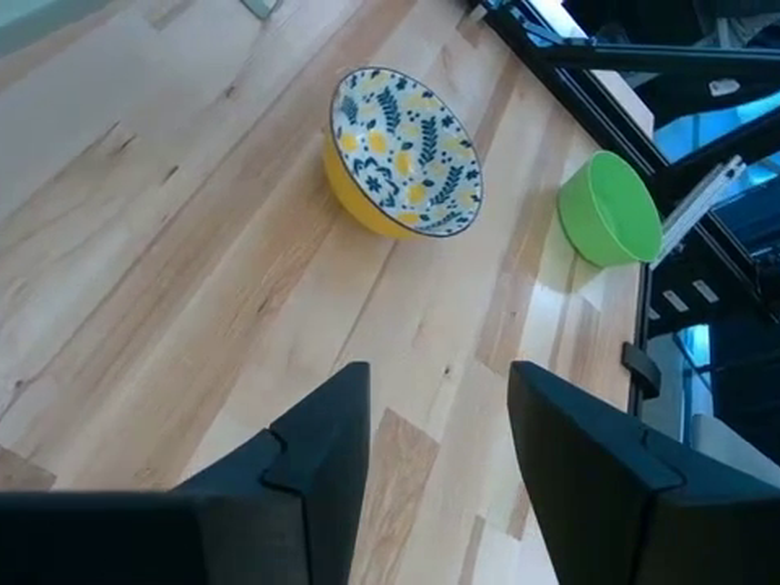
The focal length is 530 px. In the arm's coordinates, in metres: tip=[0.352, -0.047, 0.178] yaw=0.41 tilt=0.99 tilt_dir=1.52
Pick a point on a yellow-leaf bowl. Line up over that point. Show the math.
Yellow-leaf bowl: pixel (400, 156)
Where the gripper would land: (196, 497)
Error right in the picture ~ 0.097 m
Error up in the picture ~ 0.241 m
Picture right, in the arm's axes = (cos(yaw), sin(yaw)) = (cos(0.41), sin(0.41)) = (0.917, 0.399)
Picture up, in the arm's axes = (-sin(yaw), cos(yaw)) = (-0.399, 0.917)
Move = error right * picture right + error up * picture up = 0.097 * (0.917, 0.399) + 0.241 * (-0.399, 0.917) = (-0.007, 0.260) m
Target = tip + move = (0.352, -0.047) + (-0.007, 0.260) = (0.345, 0.213) m
Distance to move = sqrt((-0.007)**2 + 0.260**2) = 0.260 m
Lined up to begin with (within 0.02 m)? 0.260 >= 0.02, so no
